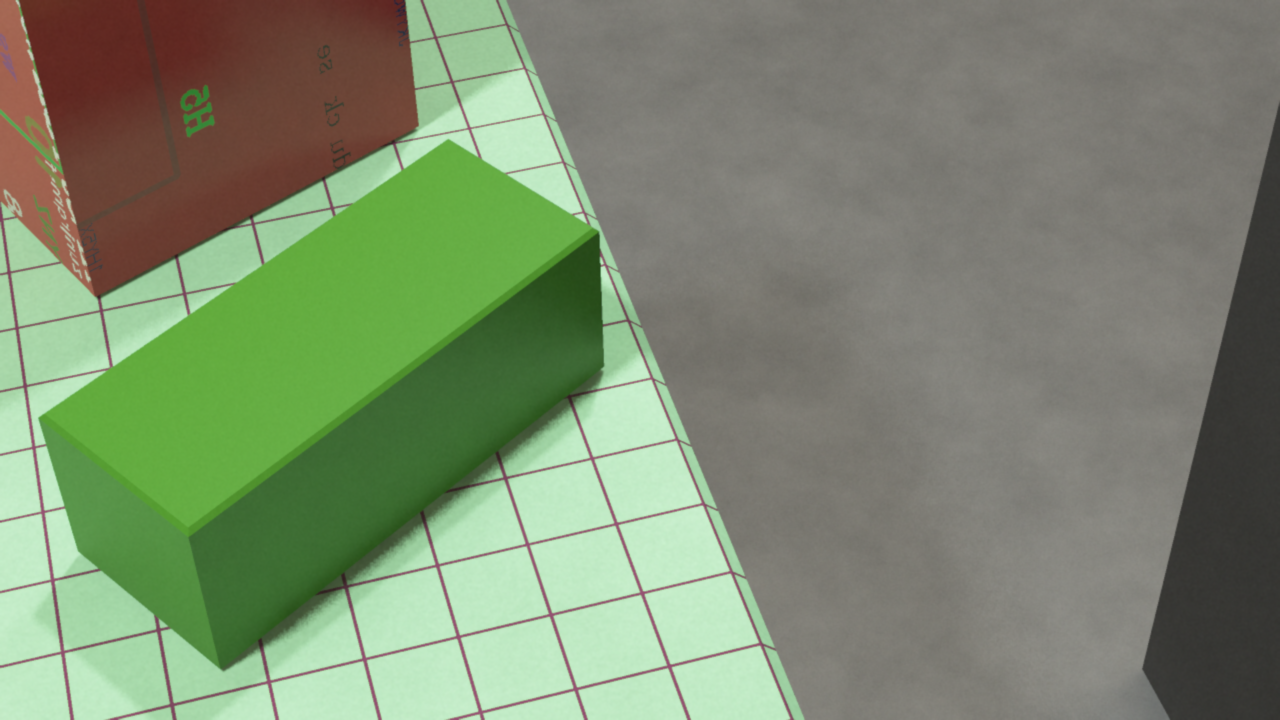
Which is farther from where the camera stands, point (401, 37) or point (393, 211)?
point (401, 37)

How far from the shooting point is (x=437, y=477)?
1.002 feet

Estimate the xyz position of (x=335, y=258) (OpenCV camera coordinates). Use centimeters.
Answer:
(-4.1, -1.4, 30.2)

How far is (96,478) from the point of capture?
281 millimetres

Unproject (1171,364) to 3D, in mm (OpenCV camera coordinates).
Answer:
(295, 2, 1261)

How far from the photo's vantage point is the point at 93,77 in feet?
1.03

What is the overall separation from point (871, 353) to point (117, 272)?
3.139 feet

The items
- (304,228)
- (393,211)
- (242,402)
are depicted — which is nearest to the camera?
(242,402)

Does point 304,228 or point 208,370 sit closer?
point 208,370

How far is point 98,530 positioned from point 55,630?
0.048ft

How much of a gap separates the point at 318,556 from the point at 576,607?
1.34 inches

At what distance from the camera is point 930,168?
4.525ft

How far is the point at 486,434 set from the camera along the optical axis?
309 mm

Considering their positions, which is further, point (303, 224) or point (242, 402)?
point (303, 224)

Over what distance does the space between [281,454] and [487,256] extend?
0.139 ft

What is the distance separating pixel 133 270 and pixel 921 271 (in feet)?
3.31

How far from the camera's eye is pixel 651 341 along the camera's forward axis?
4.197 feet

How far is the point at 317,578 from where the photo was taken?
0.968ft

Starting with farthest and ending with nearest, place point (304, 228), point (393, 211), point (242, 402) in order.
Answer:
point (304, 228) → point (393, 211) → point (242, 402)

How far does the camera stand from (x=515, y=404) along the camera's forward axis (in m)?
0.31

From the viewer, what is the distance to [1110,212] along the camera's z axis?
1349 mm

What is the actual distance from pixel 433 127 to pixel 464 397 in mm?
76

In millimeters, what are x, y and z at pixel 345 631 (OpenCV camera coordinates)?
(-38, 35, 293)
